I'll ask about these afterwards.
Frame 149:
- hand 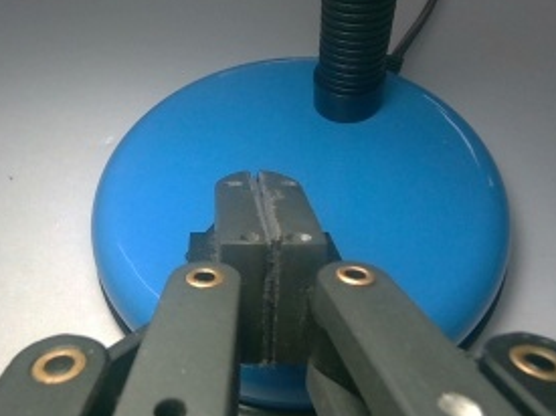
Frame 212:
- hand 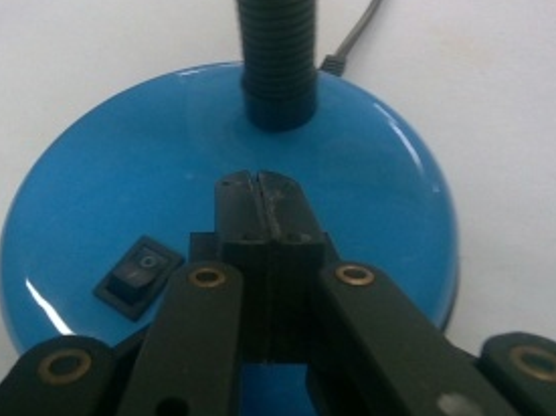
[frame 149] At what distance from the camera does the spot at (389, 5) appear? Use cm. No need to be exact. It's about 13 cm away.
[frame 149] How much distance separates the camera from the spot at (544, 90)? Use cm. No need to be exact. Depth: 20 cm.
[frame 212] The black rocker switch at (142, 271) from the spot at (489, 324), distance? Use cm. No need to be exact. 9 cm or so.
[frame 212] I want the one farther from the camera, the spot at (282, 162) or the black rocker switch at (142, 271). I think the spot at (282, 162).
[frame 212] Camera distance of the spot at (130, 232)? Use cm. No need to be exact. It's about 12 cm away.
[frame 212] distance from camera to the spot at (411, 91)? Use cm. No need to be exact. It's 19 cm away.
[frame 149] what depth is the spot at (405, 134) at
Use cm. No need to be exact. 15 cm.
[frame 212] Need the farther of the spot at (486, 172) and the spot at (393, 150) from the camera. The more distant is the spot at (486, 172).
